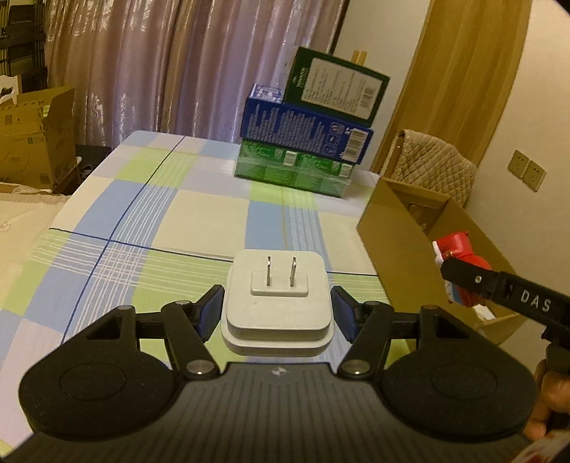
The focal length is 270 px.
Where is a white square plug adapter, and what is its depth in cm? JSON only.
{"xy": [277, 303], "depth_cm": 12.9}
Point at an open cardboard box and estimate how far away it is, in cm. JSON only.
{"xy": [399, 249], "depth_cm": 39.6}
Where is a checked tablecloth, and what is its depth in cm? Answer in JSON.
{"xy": [143, 221], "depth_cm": 41.0}
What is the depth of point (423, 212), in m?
0.537
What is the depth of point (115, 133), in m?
1.401
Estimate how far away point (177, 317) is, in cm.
8.7
